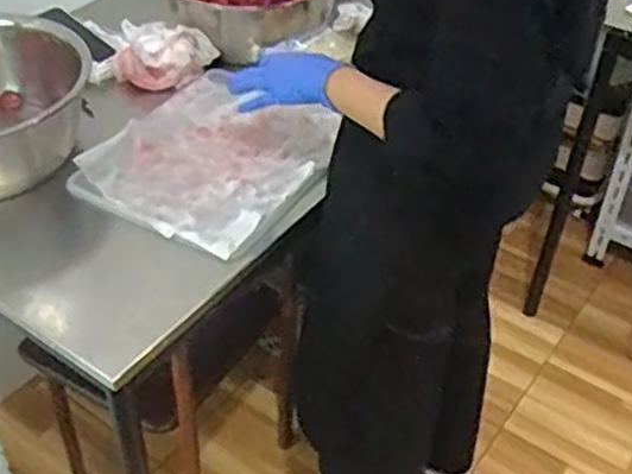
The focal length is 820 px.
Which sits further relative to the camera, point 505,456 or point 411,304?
point 505,456

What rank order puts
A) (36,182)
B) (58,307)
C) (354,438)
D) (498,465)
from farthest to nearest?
1. (498,465)
2. (354,438)
3. (58,307)
4. (36,182)

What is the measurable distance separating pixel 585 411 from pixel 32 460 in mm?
1045

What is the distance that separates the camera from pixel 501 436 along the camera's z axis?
1575 mm

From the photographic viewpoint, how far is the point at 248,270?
966 mm

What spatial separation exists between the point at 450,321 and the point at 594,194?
81.2 cm

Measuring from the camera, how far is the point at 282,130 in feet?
3.640

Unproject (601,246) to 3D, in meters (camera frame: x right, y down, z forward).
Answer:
(0.642, 0.021, 1.891)

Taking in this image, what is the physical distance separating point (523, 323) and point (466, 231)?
2.164ft

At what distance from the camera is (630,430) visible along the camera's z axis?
5.240 ft

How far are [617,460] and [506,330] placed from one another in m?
0.340

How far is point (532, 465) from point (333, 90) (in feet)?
3.042

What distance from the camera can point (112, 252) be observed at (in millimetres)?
1124

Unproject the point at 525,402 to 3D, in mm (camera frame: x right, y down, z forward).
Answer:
(410, 324, 1639)

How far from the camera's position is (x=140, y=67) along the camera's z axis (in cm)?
118.5

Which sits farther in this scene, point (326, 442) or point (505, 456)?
point (505, 456)

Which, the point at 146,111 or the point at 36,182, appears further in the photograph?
the point at 146,111

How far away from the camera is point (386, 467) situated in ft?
4.500

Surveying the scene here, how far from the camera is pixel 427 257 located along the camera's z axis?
3.936 ft

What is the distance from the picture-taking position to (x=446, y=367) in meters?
1.309

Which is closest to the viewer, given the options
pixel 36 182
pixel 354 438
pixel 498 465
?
pixel 36 182

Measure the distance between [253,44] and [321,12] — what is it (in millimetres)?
141

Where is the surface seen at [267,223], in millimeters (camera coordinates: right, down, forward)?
(-59, -16, 1001)
